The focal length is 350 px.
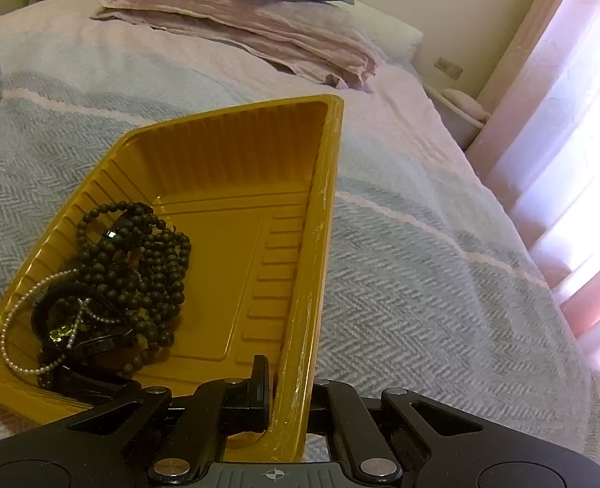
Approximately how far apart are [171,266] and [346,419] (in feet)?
0.541

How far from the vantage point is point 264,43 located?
0.779 metres

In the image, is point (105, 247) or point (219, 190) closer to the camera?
point (105, 247)

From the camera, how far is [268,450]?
8.3cm

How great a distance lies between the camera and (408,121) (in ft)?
2.791

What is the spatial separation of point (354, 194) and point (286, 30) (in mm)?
585

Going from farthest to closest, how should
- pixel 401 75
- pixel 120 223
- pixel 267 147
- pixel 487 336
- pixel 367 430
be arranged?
pixel 401 75
pixel 487 336
pixel 267 147
pixel 120 223
pixel 367 430

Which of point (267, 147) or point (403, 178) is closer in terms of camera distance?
point (267, 147)

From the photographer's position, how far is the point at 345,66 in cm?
80.3

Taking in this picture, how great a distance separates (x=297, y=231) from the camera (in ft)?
0.738

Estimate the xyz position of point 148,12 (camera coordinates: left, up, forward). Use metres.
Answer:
(0.377, 0.620, 0.715)

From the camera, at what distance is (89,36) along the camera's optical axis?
0.569 meters

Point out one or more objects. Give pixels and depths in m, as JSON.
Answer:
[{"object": "shallow ribbed yellow plastic tray", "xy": [228, 218], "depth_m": 0.248}]

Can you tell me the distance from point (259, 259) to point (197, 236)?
0.188 feet

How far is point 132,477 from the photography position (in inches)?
1.78

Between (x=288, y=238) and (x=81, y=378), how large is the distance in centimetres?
14.8

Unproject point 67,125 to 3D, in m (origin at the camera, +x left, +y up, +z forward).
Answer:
(0.278, 0.154, 0.343)

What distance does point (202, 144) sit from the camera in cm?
26.4
